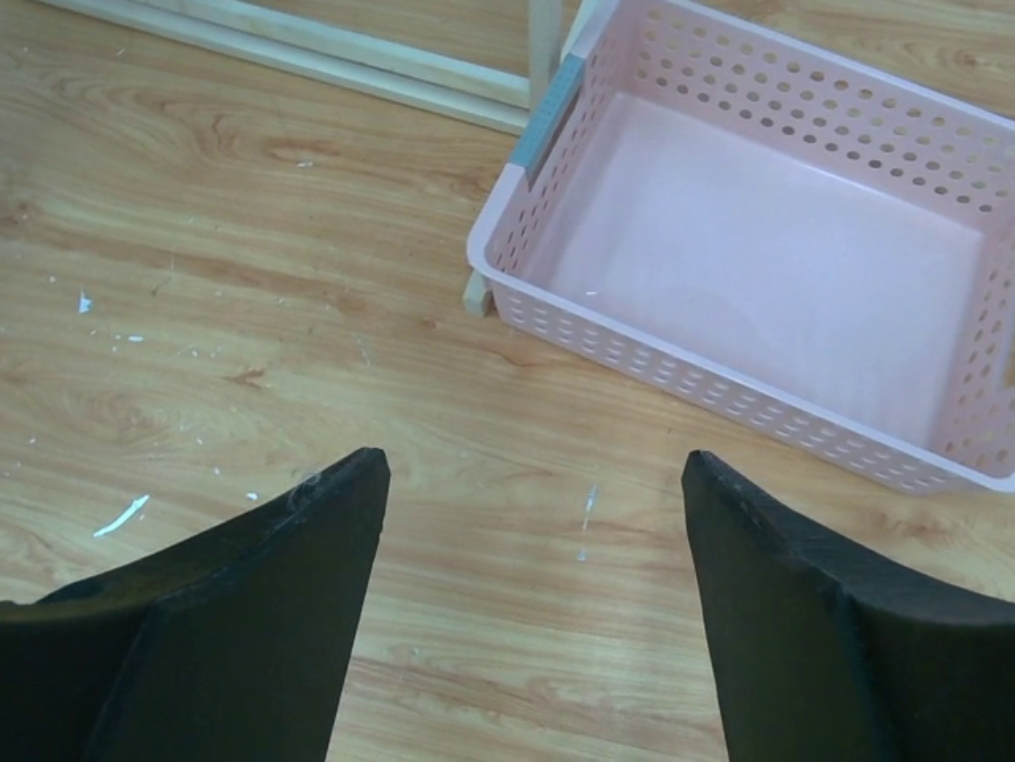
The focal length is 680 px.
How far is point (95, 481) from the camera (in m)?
0.382
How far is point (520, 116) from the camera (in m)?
0.446
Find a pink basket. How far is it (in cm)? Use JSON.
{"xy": [771, 226], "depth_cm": 44.3}
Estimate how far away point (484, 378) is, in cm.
40.8
